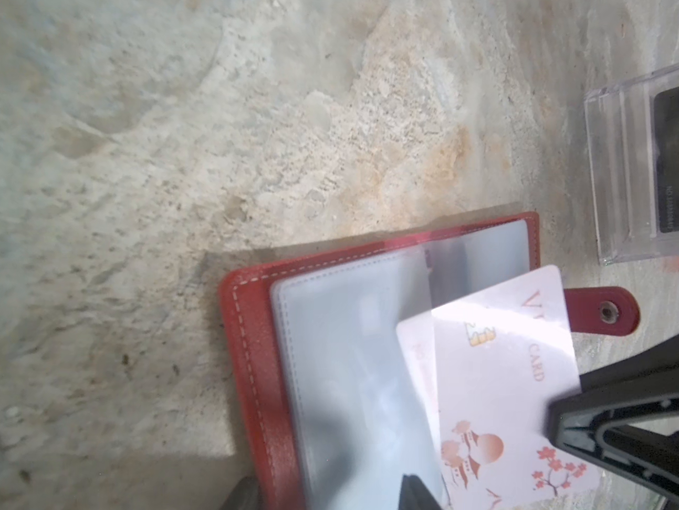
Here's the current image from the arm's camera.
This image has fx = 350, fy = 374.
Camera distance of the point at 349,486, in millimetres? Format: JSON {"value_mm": 102}
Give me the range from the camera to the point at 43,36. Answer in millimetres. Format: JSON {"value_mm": 71}
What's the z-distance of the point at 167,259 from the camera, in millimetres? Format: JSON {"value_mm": 82}
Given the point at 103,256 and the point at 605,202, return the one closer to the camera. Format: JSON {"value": "point at 103,256"}
